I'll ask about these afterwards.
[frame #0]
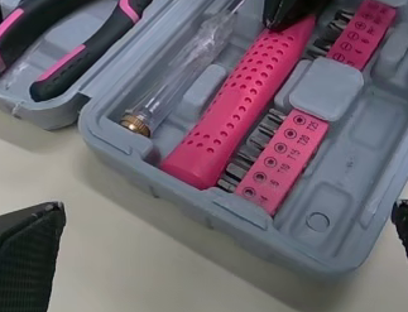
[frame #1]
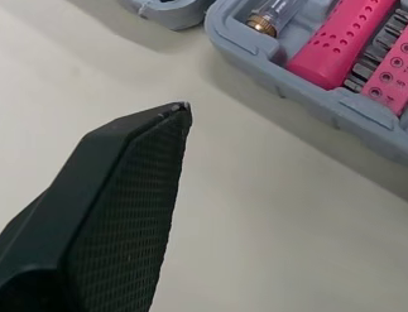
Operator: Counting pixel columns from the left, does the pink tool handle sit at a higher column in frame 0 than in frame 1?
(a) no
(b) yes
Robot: (a)
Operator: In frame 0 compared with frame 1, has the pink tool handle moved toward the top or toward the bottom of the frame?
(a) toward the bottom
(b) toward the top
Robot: (a)
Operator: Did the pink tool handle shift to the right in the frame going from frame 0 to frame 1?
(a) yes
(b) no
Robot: (a)
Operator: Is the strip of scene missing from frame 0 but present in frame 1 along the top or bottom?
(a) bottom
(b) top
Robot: (a)
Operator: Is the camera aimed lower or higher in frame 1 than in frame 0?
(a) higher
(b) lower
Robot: (b)
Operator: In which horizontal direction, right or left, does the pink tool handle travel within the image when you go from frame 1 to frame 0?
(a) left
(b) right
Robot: (a)
